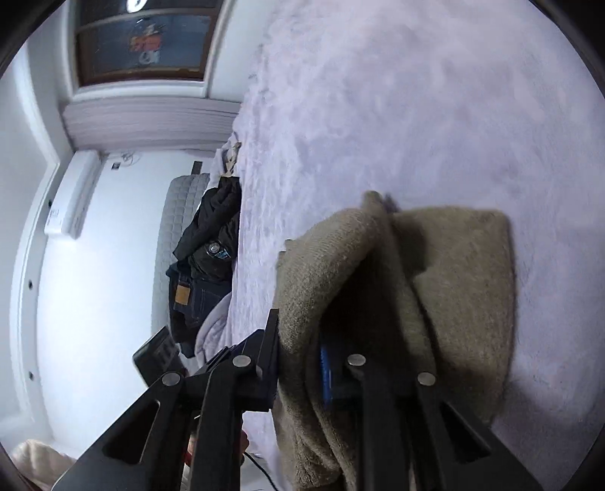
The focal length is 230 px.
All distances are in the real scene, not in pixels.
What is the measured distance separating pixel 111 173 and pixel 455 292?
2557 mm

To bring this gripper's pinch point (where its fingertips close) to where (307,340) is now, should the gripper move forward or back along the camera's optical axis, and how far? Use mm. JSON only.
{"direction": "back", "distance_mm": 34}

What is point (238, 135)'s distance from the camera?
3.792 ft

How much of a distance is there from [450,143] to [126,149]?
2630 mm

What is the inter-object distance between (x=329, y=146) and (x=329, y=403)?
0.677 ft

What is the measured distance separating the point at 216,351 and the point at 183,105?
181.1 cm

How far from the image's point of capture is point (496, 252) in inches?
2.71

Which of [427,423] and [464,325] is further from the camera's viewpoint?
[464,325]

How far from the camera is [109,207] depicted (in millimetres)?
1526

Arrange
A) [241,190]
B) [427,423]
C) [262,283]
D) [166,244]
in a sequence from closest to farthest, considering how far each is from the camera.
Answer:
[427,423] → [262,283] → [241,190] → [166,244]

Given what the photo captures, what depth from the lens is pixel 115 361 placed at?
1.20 metres

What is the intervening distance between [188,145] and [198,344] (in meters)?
1.86

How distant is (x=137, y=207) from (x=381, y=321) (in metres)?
2.14

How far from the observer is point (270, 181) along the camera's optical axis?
16.85 inches

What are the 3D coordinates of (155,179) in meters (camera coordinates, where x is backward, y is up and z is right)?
(-1.784, 0.729, -1.306)

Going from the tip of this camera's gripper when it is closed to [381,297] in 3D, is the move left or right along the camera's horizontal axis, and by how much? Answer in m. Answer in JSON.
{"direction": "right", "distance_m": 0.043}

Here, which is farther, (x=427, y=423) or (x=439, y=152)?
(x=439, y=152)

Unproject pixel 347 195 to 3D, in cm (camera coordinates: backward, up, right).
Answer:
(-18.4, 5.2, 4.2)

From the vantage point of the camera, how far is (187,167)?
195.0cm

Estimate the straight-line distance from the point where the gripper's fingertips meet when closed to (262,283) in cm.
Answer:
35.0

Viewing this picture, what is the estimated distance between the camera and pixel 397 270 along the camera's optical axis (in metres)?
0.11

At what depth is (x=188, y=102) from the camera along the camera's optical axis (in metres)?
1.42

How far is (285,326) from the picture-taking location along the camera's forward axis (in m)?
0.10

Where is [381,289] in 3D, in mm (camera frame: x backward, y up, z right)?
(-116, -16, 44)

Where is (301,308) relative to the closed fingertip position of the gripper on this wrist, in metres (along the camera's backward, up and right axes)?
(0.031, 0.015, 0.001)

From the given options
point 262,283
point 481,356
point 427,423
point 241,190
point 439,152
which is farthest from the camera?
point 241,190

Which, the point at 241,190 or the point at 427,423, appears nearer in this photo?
the point at 427,423
